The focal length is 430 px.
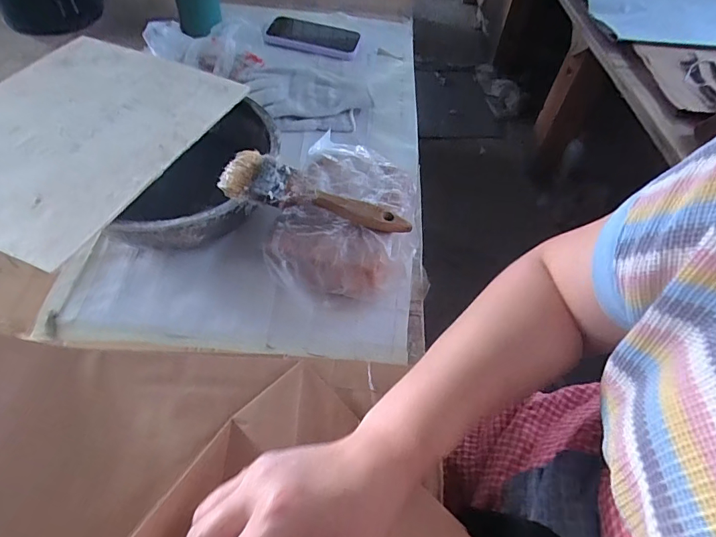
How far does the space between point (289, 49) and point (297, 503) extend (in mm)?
689

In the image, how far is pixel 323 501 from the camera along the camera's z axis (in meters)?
0.219

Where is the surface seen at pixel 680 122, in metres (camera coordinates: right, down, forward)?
(0.646, -0.293, 0.853)

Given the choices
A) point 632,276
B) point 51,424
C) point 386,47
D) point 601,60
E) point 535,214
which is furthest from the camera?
point 535,214

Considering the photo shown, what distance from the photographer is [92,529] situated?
291 millimetres

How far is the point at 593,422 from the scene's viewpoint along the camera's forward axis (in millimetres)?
347

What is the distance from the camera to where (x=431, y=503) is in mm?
311

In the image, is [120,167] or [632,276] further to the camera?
[120,167]

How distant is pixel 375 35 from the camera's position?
760mm

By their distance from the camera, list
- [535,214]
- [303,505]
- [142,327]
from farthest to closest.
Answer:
[535,214]
[142,327]
[303,505]

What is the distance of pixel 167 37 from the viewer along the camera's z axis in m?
0.603

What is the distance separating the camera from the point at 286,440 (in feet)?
1.059

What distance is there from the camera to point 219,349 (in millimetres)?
385

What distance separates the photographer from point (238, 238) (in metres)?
0.458

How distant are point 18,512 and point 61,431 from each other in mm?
53

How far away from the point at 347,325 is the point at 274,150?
0.197 meters

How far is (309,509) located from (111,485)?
0.182m

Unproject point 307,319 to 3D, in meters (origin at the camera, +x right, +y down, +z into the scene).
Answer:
(-0.048, 0.049, 0.409)

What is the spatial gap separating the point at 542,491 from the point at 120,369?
0.351m

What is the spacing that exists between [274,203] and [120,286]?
0.179 metres

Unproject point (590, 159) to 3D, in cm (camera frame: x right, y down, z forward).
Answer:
(77.4, -36.2, 142.0)

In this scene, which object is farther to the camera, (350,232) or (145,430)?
(350,232)

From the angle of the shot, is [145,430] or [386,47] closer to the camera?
[145,430]
